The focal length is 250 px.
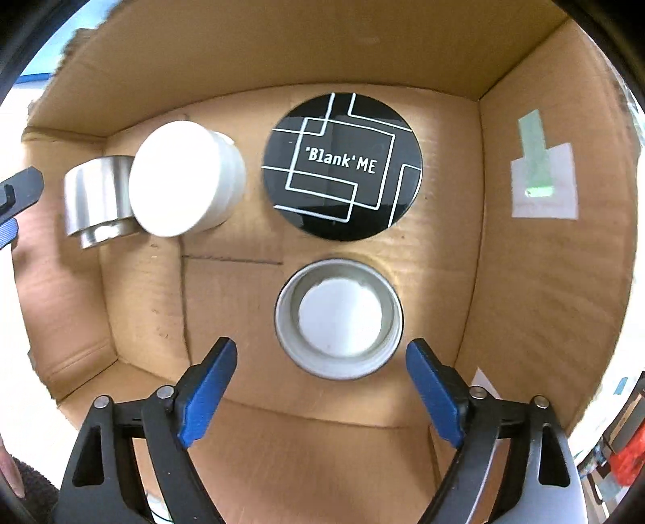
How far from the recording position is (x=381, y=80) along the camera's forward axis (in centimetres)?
9.6

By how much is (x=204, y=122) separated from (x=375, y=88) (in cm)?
10.5

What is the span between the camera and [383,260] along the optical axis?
12.9 centimetres

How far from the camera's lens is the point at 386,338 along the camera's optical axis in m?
0.12

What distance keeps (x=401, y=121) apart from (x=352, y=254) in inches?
2.85

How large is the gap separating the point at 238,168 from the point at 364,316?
0.10m

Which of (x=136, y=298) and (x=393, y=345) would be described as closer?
(x=393, y=345)

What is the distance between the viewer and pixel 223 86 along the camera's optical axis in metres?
0.10

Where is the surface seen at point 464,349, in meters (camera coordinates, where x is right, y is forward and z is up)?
(0.091, 0.132, -0.047)

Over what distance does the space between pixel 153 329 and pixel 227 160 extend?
15.1cm

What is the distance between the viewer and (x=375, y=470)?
0.13 meters

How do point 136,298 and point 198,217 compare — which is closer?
point 198,217

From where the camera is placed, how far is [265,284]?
0.469 feet

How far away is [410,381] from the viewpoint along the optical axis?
143 mm

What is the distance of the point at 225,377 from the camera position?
3.60 inches

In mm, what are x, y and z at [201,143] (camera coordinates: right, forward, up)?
(-53, 91, 59)

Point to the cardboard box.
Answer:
(524, 282)

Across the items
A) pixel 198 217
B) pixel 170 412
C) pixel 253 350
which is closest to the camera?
pixel 170 412
